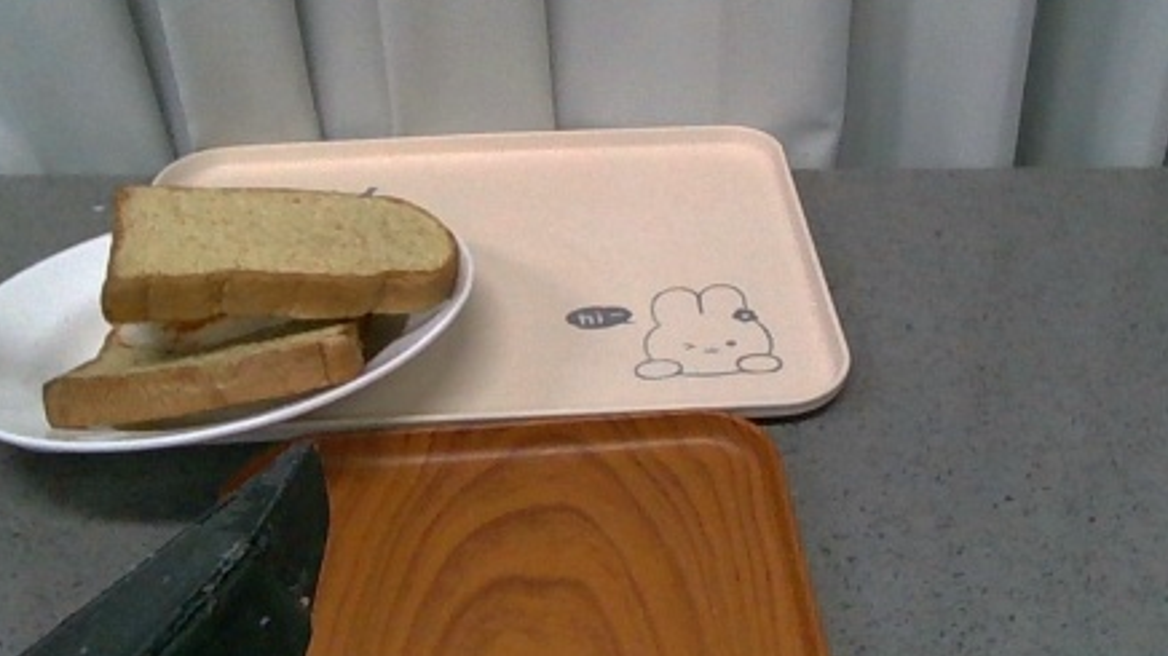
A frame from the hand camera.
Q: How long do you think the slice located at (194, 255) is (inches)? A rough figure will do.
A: roughly 5 inches
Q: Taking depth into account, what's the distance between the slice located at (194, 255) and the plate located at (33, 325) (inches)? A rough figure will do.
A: roughly 5 inches
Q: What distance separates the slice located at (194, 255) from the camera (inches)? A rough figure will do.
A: roughly 17 inches
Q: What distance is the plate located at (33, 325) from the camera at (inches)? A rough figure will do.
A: roughly 20 inches
